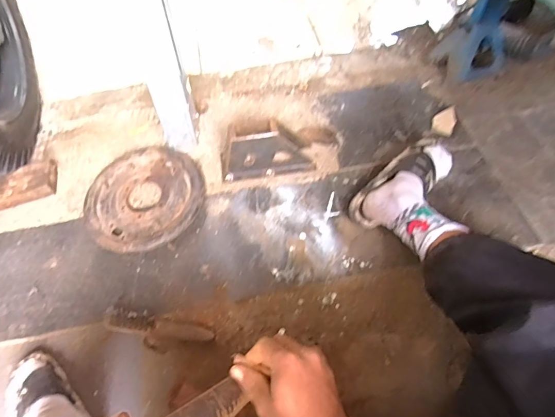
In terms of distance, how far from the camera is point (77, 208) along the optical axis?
0.94 meters

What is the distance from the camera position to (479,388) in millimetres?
476

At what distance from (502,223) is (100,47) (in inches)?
48.30

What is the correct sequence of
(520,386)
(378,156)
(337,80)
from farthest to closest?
(337,80) → (378,156) → (520,386)

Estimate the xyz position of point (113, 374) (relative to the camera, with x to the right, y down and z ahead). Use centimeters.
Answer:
(-31.9, 32.1, 73.2)

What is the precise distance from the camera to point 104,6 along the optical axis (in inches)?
46.25

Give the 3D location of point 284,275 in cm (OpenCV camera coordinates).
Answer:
(1.3, 14.3, 83.8)

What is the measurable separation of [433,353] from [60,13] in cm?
131.3

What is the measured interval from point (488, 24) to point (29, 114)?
3.938 feet

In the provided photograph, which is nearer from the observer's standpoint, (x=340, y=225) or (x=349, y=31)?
(x=340, y=225)

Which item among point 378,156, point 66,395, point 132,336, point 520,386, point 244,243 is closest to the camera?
point 520,386

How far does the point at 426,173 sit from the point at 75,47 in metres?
1.09

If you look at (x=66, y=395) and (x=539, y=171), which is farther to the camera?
(x=539, y=171)

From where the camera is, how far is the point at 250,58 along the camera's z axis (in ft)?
3.97

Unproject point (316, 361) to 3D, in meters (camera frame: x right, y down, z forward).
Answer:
(0.040, 0.162, 0.415)

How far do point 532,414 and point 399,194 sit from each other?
456 millimetres

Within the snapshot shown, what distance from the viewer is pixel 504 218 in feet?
2.90

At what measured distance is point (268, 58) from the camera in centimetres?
120.9

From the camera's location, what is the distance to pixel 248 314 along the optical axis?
0.80 m

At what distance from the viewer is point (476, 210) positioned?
0.90 m

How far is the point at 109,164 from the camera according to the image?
0.97 metres

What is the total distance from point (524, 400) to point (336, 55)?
1036 millimetres
